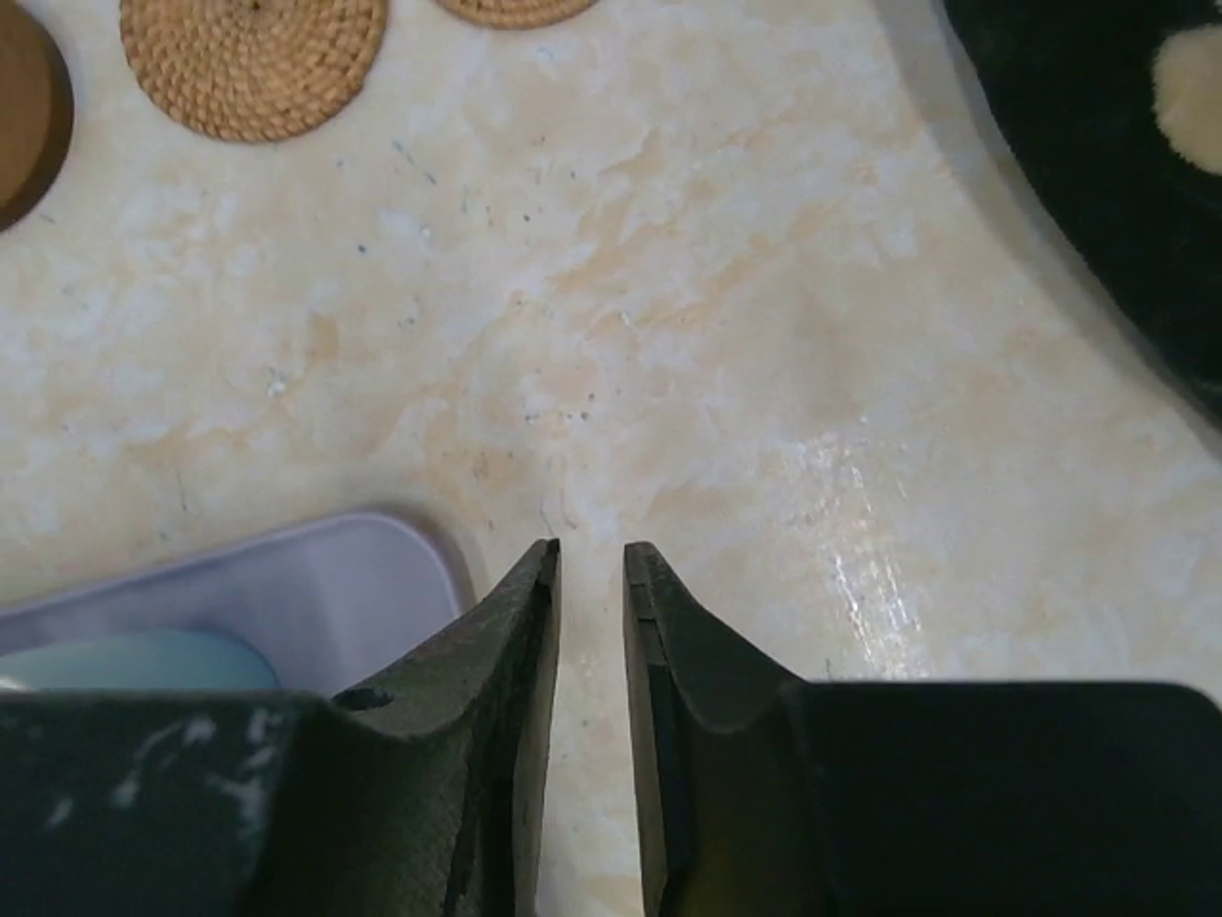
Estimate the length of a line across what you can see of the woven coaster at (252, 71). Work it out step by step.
True size ~ 9.5 cm
Opposite edges: (132, 70), (367, 70)
Size in the image = 367 - 132 = 235 px
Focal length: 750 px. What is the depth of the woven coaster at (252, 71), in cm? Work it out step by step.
Distance = focal length * true size / size in the image = 750 * 9.5 / 235 = 30.3 cm
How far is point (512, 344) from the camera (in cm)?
28.4
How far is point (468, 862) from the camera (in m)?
0.062
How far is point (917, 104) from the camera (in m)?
0.275
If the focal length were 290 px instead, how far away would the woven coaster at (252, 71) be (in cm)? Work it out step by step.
Distance = focal length * true size / size in the image = 290 * 9.5 / 235 = 11.7 cm
